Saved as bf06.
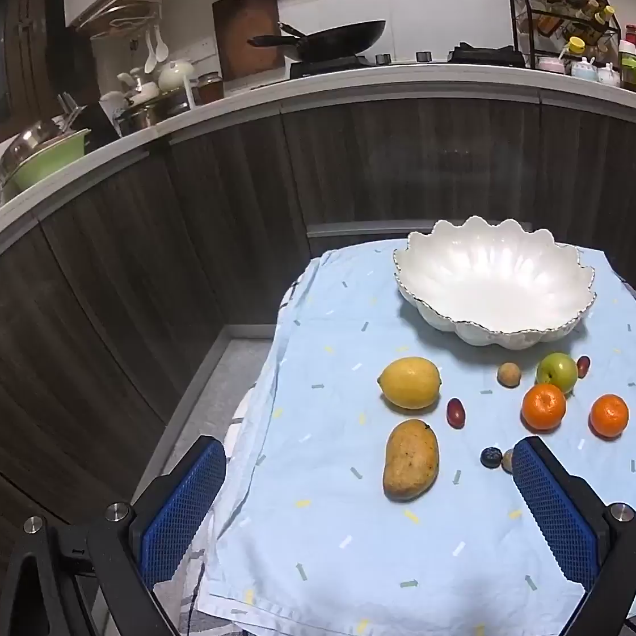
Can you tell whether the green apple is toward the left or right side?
right
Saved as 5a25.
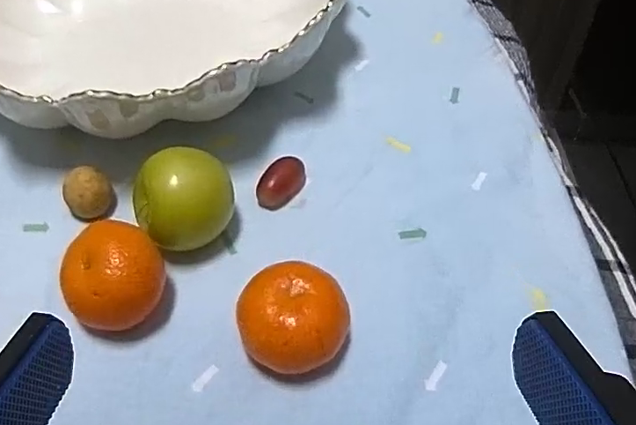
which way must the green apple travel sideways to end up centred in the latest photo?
right
